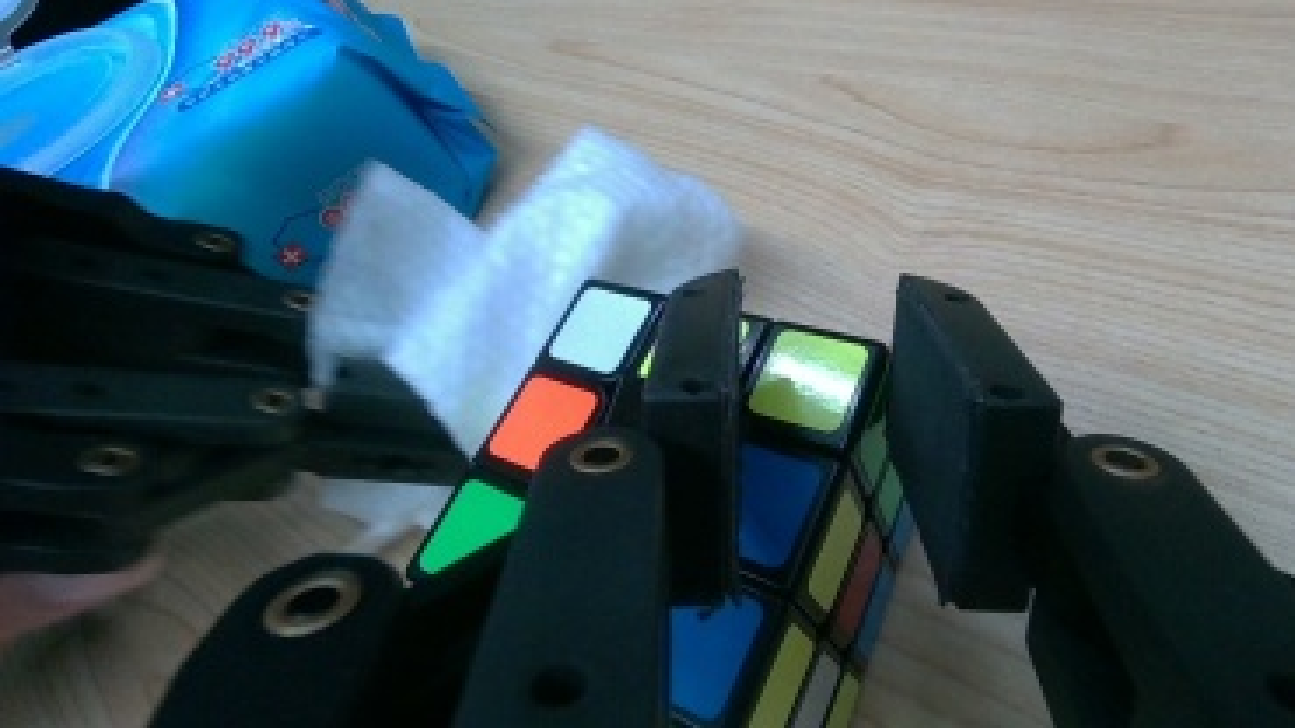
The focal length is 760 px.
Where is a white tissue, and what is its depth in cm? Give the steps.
Position in the image: (446, 295)
Edge pixels: (320, 383), (638, 154)
Apparent size = √((638 - 320)² + (383 - 154)²) = 392 px
Physical size ≈ 7.4 cm
Depth = focal length × physical size / apparent size = 760 × 7.4 / 392 = 14.3 cm
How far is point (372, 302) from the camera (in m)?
0.134
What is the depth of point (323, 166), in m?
0.204
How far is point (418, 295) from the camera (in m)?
0.138
